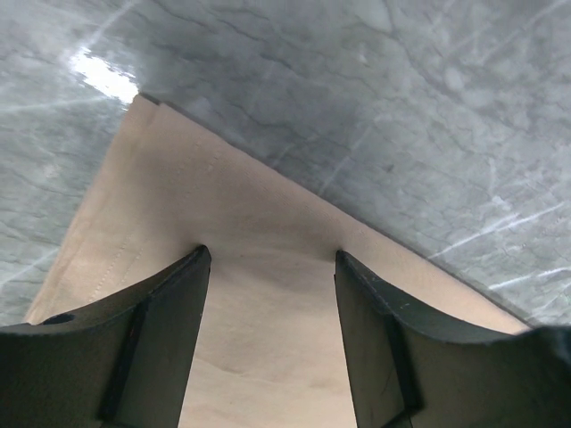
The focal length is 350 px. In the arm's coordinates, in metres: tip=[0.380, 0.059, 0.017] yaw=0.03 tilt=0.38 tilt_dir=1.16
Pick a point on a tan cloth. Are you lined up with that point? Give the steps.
Tan cloth: at (177, 196)
Where the gripper would land: (268, 247)
Error right in the picture ≈ -0.035 m
Error up in the picture ≈ 0.029 m
Picture right, in the arm's axes = (cos(yaw), sin(yaw)) = (cos(0.03), sin(0.03)) = (1.000, 0.030)
Picture up, in the arm's axes = (-sin(yaw), cos(yaw)) = (-0.030, 1.000)
Move = error right * picture right + error up * picture up = -0.035 * (1.000, 0.030) + 0.029 * (-0.030, 1.000) = (-0.036, 0.028) m
Target = tip + move = (0.380, 0.059) + (-0.036, 0.028) = (0.344, 0.087) m
Length of the move = sqrt((-0.036)^2 + 0.028^2) = 0.046 m
Lined up (within 0.02 m)? 0.046 >= 0.02, so no
